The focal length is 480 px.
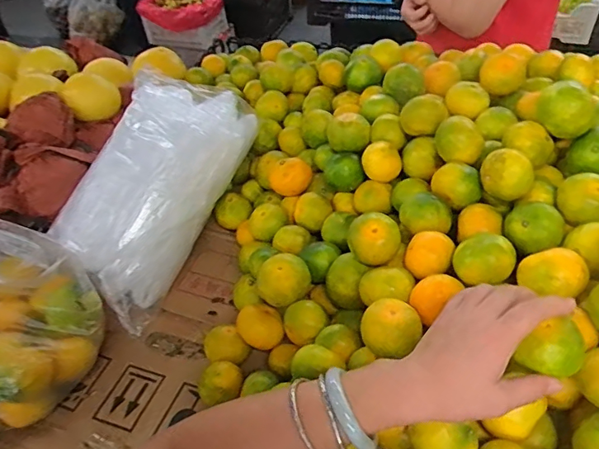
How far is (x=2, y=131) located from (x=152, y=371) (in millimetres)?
432

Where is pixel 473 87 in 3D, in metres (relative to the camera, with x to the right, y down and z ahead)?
(0.249, -0.196, 0.689)

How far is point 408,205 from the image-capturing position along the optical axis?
56.6 cm

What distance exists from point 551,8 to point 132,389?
3.788ft

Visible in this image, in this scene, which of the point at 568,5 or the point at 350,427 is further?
the point at 568,5

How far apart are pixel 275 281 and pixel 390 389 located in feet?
0.76

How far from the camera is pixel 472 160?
58.2 cm

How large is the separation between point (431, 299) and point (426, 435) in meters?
0.14

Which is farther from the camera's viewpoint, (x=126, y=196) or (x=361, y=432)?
(x=126, y=196)

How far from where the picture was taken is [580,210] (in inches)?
19.97

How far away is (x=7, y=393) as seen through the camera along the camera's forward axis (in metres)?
0.51

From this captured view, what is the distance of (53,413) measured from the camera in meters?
0.58

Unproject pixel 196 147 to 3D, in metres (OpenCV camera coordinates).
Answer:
(-0.145, -0.109, 0.676)

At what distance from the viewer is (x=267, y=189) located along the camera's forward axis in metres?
0.79

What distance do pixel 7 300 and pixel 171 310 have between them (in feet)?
0.70

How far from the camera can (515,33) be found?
42.60 inches

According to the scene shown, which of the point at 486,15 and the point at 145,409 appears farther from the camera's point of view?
the point at 486,15

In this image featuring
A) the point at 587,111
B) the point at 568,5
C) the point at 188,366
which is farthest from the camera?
the point at 568,5

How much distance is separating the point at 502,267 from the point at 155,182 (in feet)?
1.45

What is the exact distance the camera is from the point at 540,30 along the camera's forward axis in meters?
1.11

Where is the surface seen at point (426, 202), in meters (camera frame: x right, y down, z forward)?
(0.145, -0.025, 0.550)

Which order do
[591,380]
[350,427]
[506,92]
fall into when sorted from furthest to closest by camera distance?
[506,92], [591,380], [350,427]

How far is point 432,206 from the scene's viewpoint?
54.9cm
